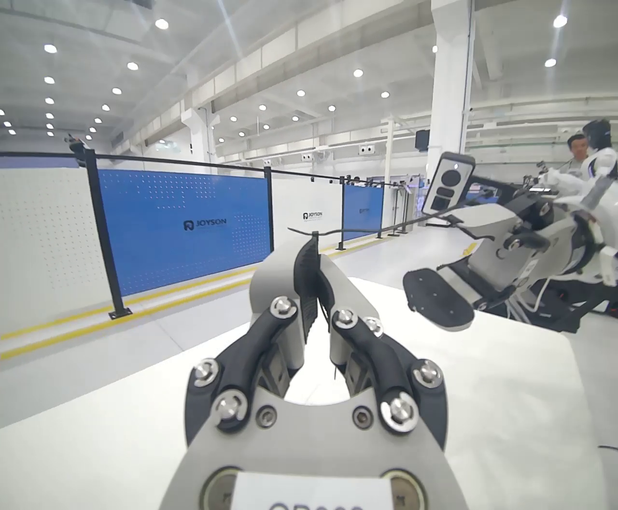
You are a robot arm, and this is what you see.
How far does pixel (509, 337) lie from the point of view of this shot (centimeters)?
46.0 cm, roughly.

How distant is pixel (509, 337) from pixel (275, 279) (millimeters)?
They're about 577 mm apart.

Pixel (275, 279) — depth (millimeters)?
Maybe 105 mm.

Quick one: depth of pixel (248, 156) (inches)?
Pixel (248, 156) sits about 225.5 in away.

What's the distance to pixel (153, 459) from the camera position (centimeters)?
Roughly 24.2 cm from the viewpoint.

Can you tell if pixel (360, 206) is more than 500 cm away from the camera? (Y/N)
N.

